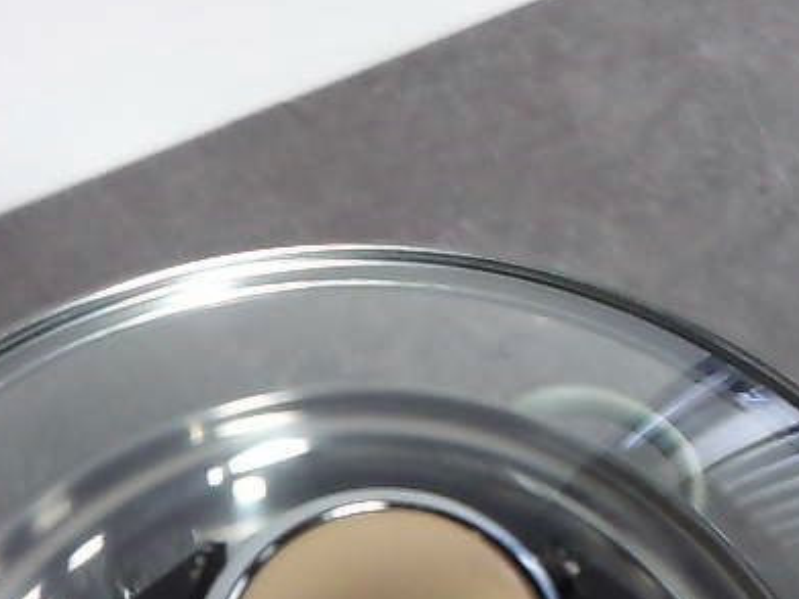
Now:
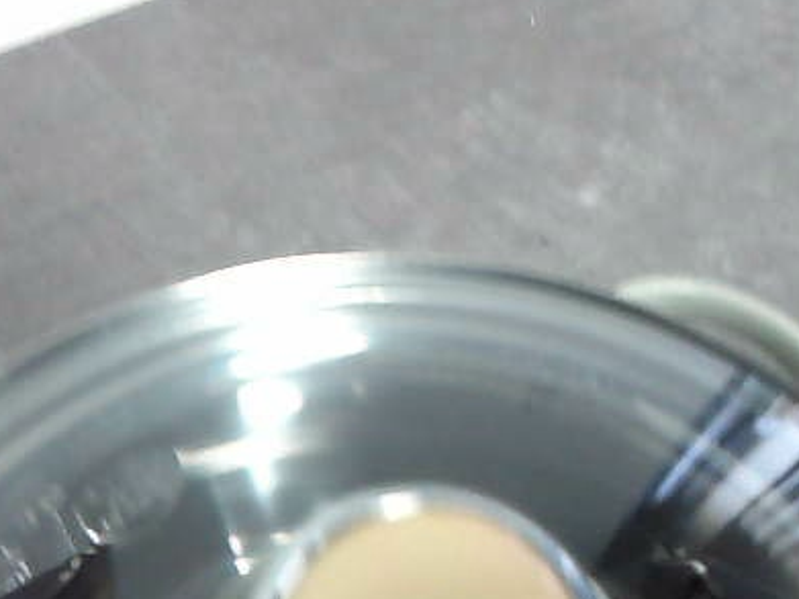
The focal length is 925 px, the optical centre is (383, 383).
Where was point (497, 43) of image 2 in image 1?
[467, 177]
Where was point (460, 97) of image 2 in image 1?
[435, 224]
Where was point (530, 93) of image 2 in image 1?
[495, 219]
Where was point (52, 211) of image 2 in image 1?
hidden
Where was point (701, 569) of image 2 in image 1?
on the gripper
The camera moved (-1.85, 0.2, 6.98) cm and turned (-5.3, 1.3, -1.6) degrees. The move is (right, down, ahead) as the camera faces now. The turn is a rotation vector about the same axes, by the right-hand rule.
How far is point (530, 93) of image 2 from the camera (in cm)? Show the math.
Match in image 1: (495, 219)
Lens distortion: small
Corrected for the turn = (495, 219) rotated by (5.3, -1.3, 1.6) degrees = (482, 133)
Parallax in x = 482 - 530 = -48 px
Pixels from centre = 482 - 383 = 99 px
Depth = (focal length * move right - pixels from centre * move ahead) / parallax = (925 * (-1.85) - 99 * 6.98) / (-48) = (-1711.25 - 691.02) / (-48) = -2402.27 / (-48) = 50.0 cm
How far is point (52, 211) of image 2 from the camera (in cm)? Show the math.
Match in image 1: hidden, so can't triangulate
Estimated depth: about 44.0 cm
